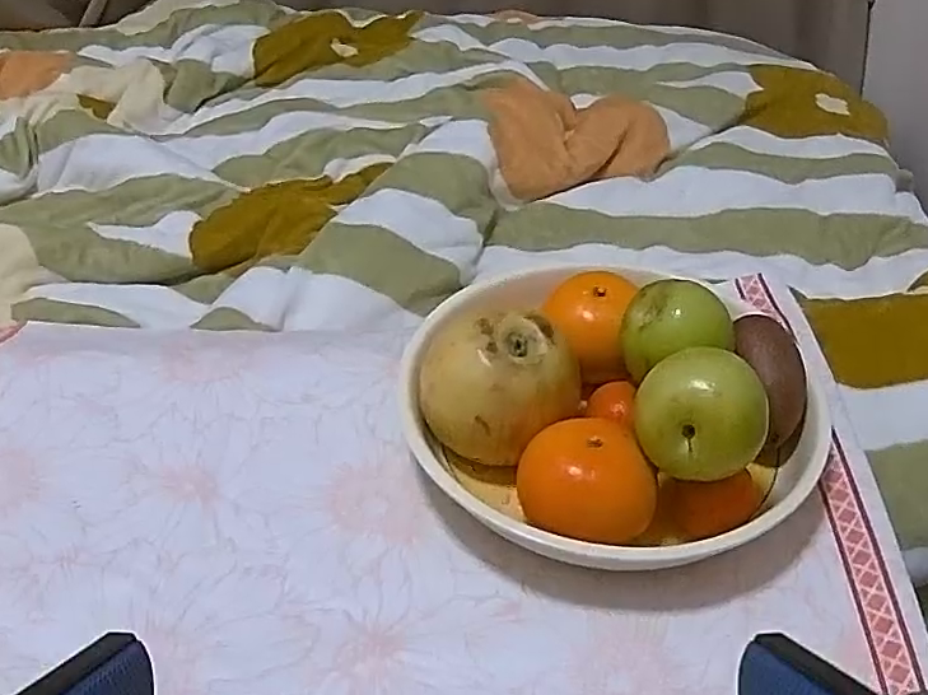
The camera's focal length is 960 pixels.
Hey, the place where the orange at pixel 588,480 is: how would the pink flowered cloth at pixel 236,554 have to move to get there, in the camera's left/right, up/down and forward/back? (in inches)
5.8 inches right; 1.4 inches up; 1.3 inches back
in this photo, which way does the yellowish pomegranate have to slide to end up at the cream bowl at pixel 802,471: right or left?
right
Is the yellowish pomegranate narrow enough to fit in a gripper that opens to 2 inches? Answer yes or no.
no
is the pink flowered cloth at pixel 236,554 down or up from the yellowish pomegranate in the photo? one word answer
down
